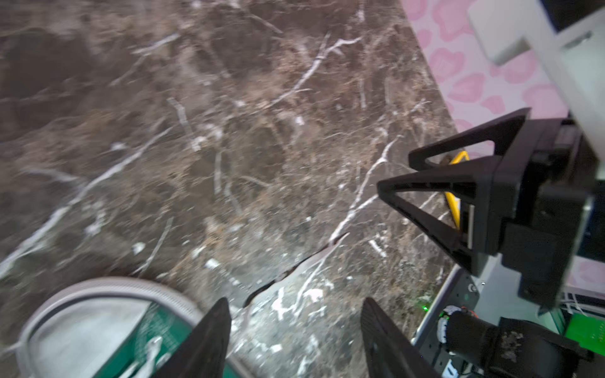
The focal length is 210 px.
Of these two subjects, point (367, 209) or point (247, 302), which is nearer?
point (247, 302)

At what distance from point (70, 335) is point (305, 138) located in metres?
0.265

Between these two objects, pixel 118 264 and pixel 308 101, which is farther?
pixel 308 101

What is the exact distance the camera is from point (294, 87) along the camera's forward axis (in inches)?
10.80

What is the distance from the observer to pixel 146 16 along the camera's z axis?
8.31 inches

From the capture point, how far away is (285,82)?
27.0 cm

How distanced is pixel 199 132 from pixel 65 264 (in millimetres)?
155

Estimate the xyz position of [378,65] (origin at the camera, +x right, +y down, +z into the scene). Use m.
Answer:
(0.136, -0.185, 0.339)

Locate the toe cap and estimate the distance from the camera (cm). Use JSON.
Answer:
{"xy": [89, 317], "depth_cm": 15.2}

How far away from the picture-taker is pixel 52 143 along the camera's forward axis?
17.8cm

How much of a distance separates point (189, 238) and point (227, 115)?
0.130 m

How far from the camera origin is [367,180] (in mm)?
317

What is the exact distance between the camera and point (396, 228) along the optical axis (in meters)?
0.337

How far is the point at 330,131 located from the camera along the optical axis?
29.4 cm

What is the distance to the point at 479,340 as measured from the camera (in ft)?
0.992

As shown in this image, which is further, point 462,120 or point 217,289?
point 462,120

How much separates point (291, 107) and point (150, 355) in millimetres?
268

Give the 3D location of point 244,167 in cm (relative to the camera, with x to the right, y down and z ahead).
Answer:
(-5.7, -2.3, 24.3)
